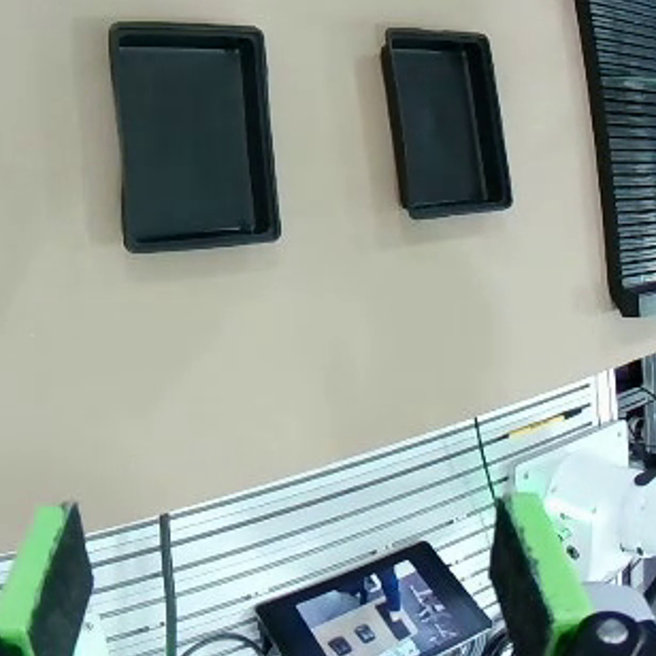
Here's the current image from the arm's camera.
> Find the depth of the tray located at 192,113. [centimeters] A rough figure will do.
about 65cm
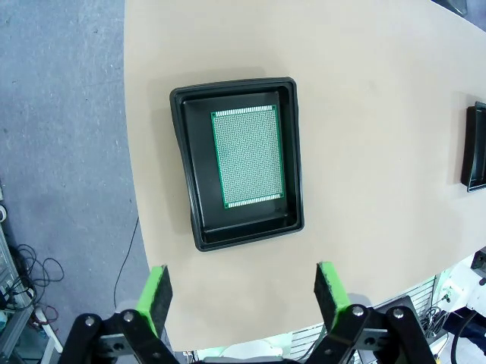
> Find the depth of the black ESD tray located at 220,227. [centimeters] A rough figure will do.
about 35cm
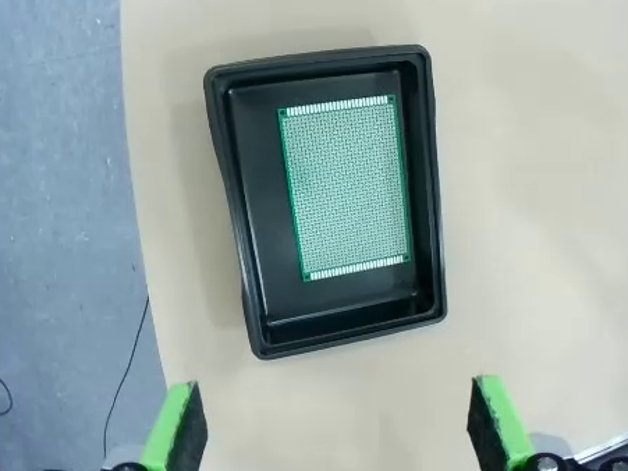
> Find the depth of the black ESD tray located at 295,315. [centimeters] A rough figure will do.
about 35cm
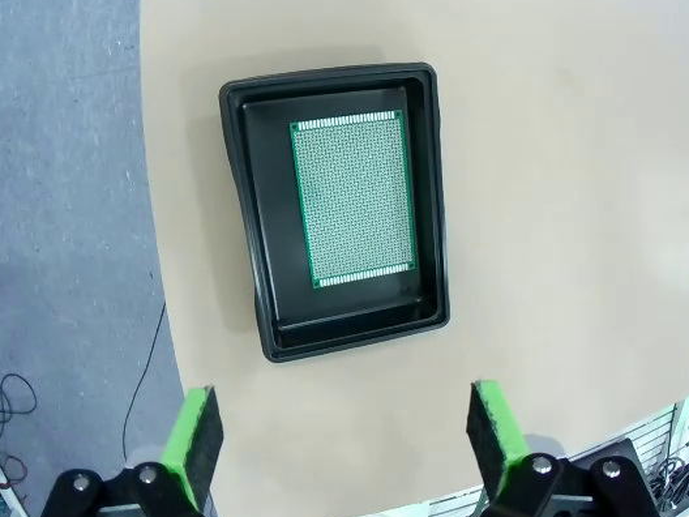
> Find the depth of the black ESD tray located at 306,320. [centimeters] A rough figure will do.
about 35cm
